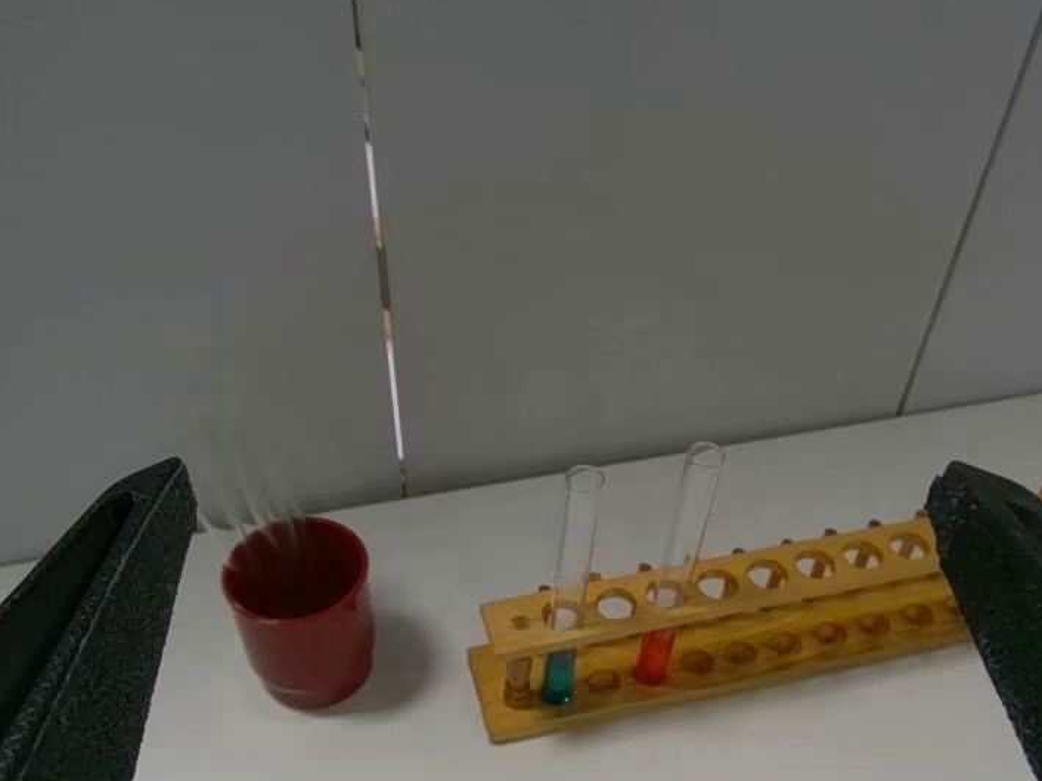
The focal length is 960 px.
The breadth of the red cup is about 73 millimeters.
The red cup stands 81 millimeters high.
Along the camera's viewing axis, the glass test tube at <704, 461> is 450 millimeters out.
